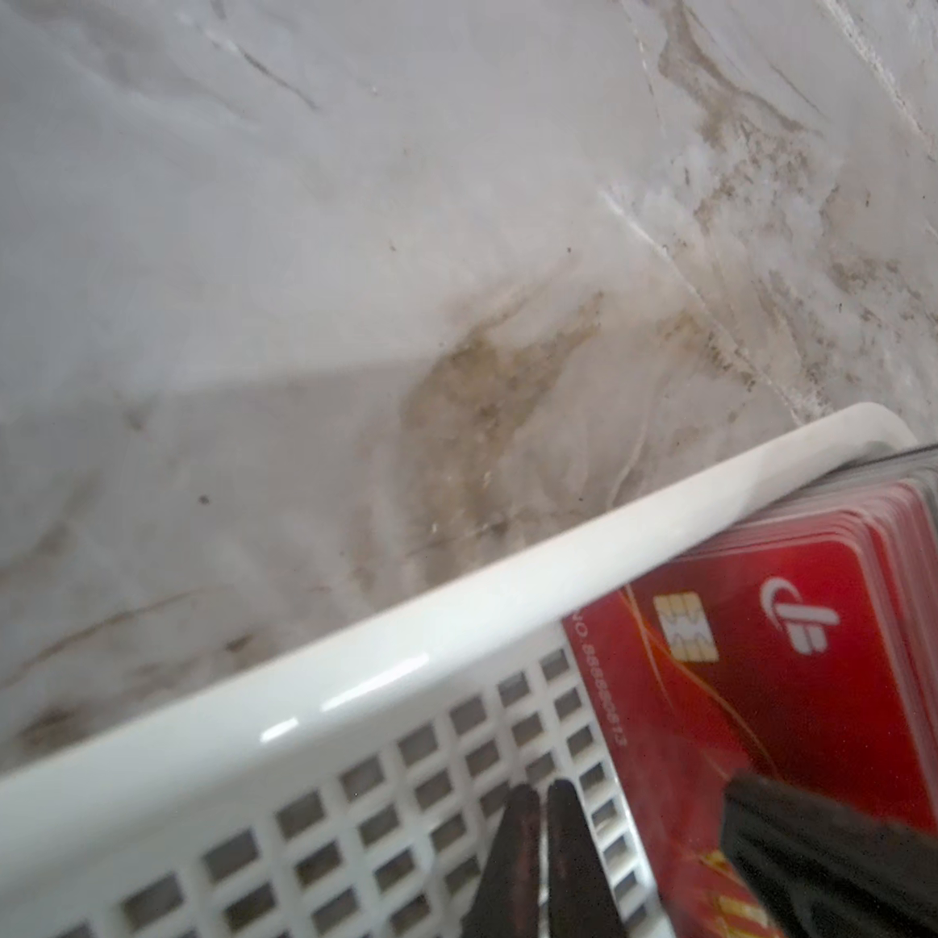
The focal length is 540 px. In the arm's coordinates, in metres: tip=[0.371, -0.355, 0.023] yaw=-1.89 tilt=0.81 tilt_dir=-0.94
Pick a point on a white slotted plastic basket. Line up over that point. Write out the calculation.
White slotted plastic basket: pixel (269, 828)
Spot straight below the gripper: (527, 800)
Error right in the picture ≈ -0.043 m
Error up in the picture ≈ 0.005 m (as if seen from straight overhead; perspective puts the point's pixel below the landing spot)
Picture right, in the arm's axes = (cos(yaw), sin(yaw)) = (cos(-1.89), sin(-1.89)) = (-0.314, -0.949)
Picture up, in the arm's axes = (-sin(yaw), cos(yaw)) = (0.949, -0.314)
Move = error right · picture right + error up · picture up = -0.043 · (-0.314, -0.949) + 0.005 · (0.949, -0.314) = (0.018, 0.039) m
Goal = tip + move = (0.371, -0.355) + (0.018, 0.039) = (0.389, -0.316) m
Length of the move = √(0.018² + 0.039²) = 0.043 m
Lined up before moving (within 0.02 m)? 0.043 ≥ 0.02, so no
